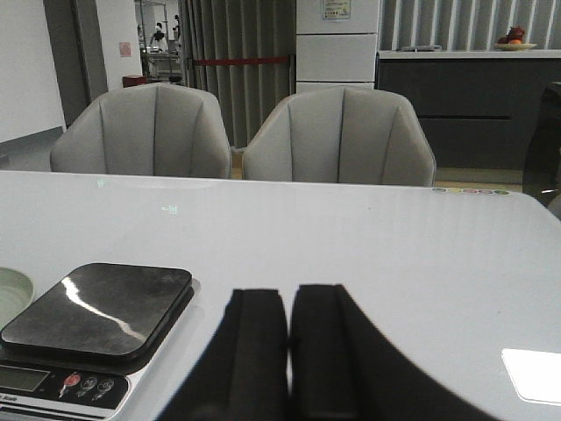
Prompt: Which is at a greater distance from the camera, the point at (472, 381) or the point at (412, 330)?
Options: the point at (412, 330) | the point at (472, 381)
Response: the point at (412, 330)

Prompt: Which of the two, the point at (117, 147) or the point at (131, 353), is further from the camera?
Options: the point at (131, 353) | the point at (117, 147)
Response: the point at (117, 147)

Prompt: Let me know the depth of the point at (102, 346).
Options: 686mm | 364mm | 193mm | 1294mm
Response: 364mm

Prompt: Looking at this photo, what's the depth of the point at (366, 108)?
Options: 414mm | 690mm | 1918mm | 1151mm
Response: 1151mm

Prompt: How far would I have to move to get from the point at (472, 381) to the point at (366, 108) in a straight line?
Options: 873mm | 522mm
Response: 873mm

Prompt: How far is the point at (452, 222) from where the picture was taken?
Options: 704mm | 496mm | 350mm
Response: 704mm

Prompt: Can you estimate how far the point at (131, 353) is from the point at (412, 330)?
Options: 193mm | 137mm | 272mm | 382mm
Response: 272mm

